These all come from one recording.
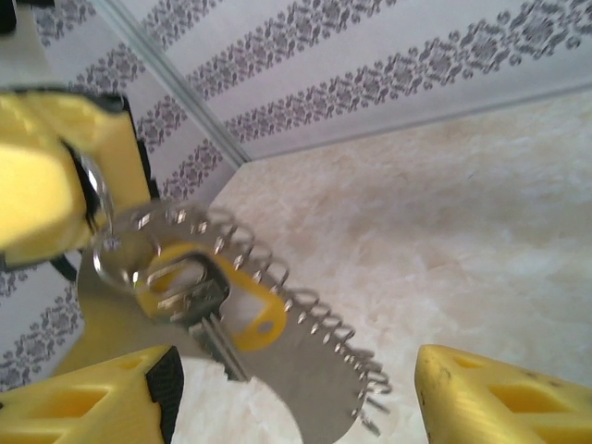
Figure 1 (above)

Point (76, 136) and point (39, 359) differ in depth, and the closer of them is point (76, 136).
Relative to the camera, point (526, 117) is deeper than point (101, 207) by 340 millimeters.
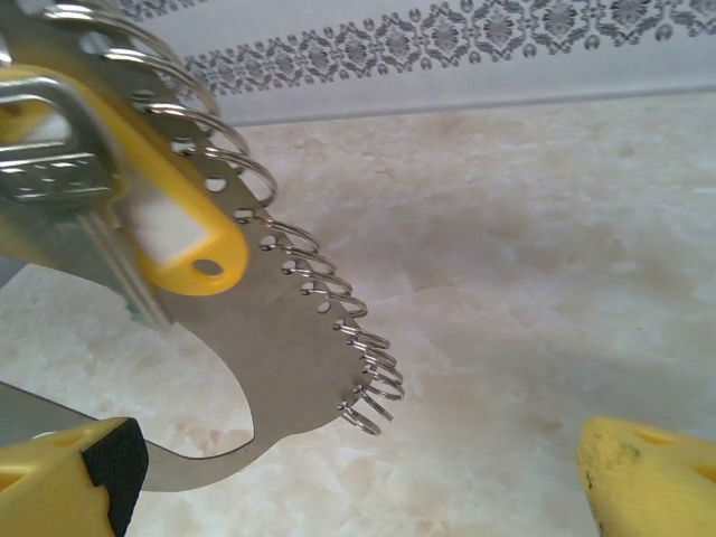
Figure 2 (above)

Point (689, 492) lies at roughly 63 millimeters from the camera.
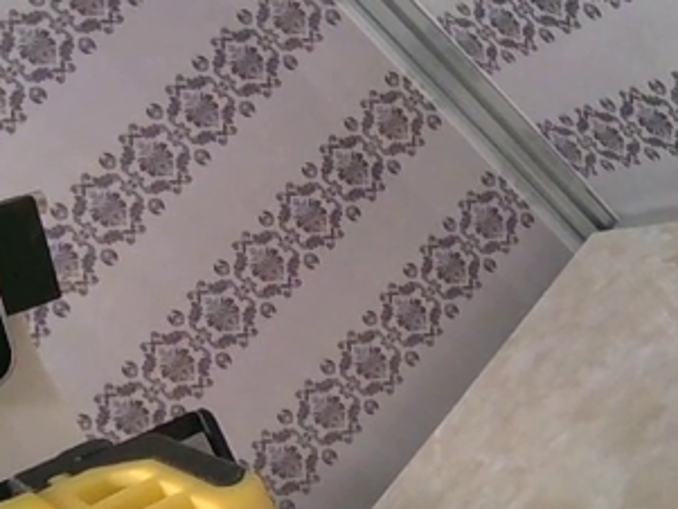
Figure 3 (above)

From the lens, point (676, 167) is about 748 millimeters away.
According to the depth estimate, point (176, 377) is 759 millimeters from the camera.
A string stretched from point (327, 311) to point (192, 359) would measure 131 millimeters.
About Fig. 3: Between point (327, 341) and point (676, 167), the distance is 325 millimeters.
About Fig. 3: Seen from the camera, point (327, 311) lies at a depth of 808 millimeters.
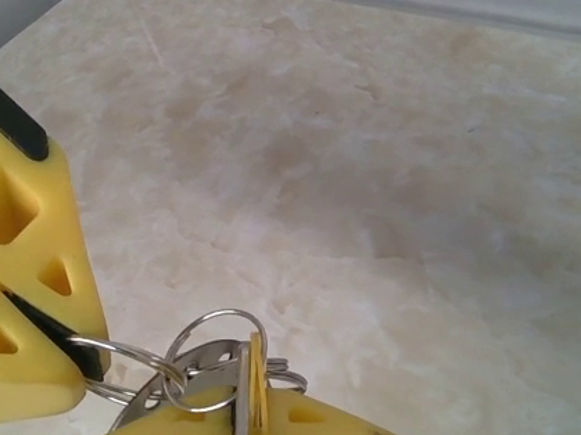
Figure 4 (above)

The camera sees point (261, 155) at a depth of 463 millimeters.
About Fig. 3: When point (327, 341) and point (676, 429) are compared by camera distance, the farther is point (327, 341).
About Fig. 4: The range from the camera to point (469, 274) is 356 millimeters.
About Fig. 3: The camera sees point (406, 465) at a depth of 821 millimeters.
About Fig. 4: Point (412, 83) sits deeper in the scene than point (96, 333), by 392 millimeters.
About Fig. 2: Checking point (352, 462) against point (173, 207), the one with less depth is point (173, 207).
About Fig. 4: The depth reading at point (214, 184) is 454 millimeters.
